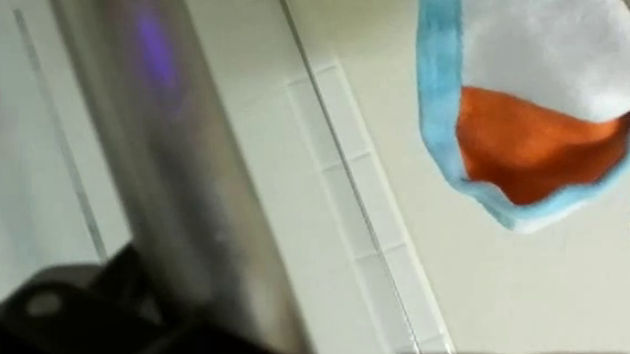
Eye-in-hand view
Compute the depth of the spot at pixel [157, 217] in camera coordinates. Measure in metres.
0.11
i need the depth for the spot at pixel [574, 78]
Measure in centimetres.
40
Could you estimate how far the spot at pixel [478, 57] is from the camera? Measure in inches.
16
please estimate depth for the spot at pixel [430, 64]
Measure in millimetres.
420
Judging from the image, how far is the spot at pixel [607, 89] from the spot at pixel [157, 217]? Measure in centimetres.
34
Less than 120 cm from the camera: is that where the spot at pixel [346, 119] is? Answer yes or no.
yes
